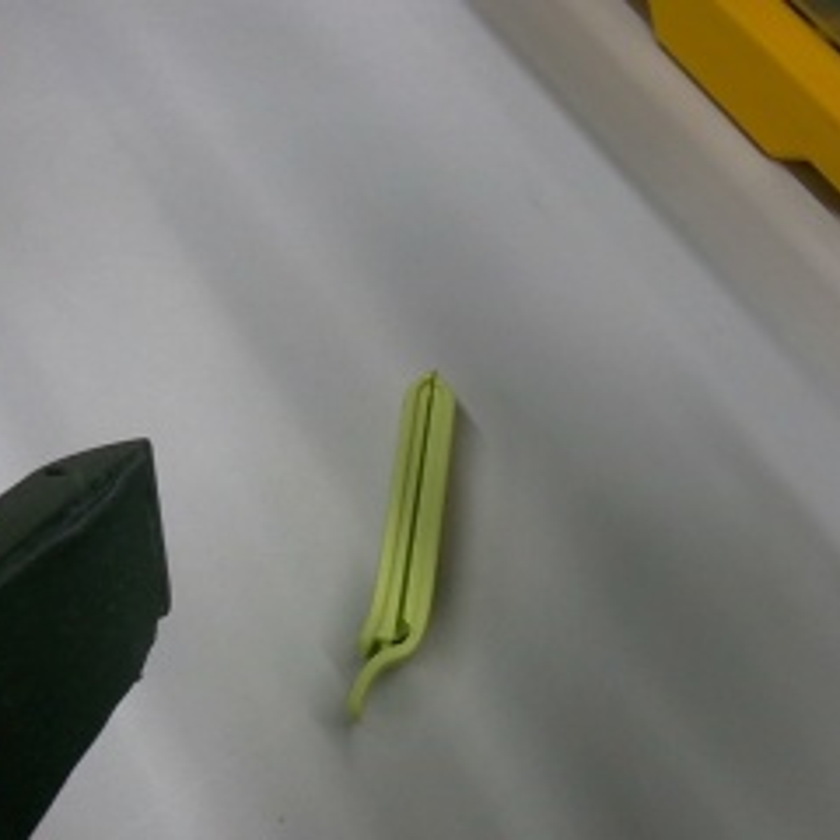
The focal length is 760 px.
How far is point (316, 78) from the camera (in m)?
0.20
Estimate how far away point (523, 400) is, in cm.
16.7
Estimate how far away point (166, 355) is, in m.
0.16
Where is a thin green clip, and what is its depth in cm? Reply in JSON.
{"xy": [393, 628], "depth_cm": 13.5}
